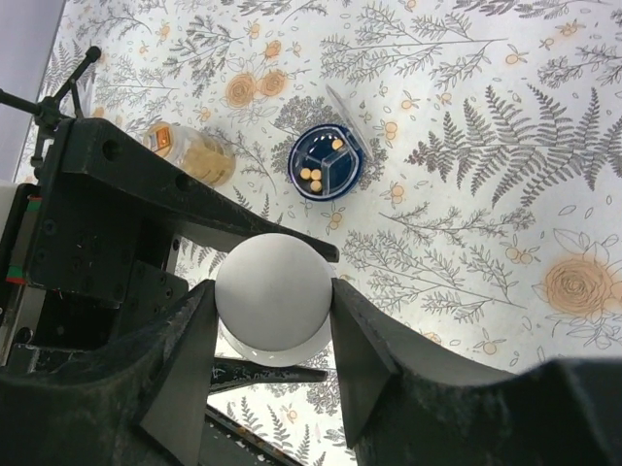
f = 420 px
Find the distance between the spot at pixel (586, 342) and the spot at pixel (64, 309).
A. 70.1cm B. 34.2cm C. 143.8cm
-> B.
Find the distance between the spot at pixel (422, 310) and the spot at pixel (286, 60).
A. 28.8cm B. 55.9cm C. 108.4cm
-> A.
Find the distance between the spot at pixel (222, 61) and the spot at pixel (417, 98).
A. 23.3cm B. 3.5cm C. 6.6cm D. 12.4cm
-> A.
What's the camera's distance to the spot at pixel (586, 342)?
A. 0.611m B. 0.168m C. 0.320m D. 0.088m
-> C.
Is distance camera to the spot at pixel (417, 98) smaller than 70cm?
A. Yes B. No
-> A.
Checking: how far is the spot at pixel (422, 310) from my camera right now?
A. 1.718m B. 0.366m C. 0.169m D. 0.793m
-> B.
